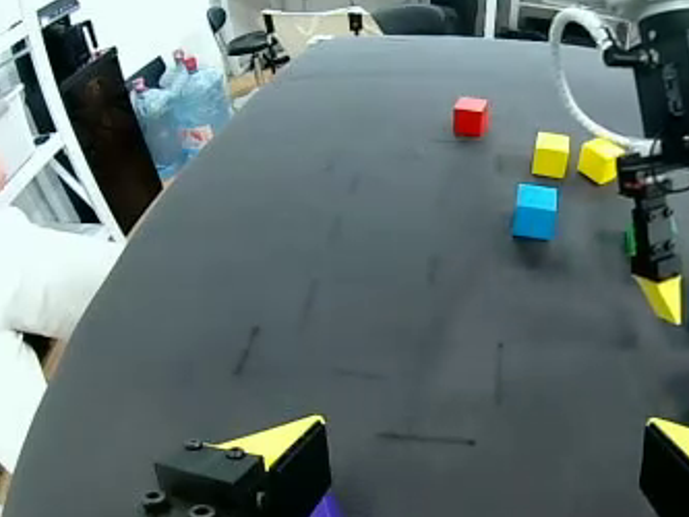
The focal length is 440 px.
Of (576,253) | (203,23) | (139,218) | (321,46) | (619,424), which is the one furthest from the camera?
(203,23)

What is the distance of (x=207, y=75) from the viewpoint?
6.085 feet

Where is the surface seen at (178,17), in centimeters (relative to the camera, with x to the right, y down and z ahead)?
(-108.6, -136.1, 217.2)

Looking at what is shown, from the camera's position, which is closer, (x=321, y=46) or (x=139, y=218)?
(x=321, y=46)

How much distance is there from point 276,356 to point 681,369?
265mm

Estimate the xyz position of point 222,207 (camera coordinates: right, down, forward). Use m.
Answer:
(-0.120, -0.047, 0.408)

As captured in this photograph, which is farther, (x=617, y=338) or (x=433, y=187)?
(x=433, y=187)

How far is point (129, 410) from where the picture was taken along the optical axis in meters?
0.269

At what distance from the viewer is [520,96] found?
486 millimetres

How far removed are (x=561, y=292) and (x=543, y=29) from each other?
268.0 cm

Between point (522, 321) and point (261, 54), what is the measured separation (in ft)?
8.524

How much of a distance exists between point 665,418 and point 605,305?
0.092 meters

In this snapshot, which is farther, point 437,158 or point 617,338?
point 437,158

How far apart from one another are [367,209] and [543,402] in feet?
0.700

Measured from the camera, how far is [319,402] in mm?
252

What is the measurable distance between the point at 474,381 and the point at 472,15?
94.27 inches

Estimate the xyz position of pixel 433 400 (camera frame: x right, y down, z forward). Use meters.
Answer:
(0.048, 0.082, 0.238)

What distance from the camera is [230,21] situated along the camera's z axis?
2625mm

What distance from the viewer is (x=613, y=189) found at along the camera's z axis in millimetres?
337

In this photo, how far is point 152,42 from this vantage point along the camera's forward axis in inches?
80.43

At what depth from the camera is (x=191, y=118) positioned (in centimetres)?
188.1

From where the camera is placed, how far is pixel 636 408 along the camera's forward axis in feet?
0.657

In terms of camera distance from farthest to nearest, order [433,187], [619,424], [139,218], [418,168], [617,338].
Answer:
1. [139,218]
2. [418,168]
3. [433,187]
4. [617,338]
5. [619,424]
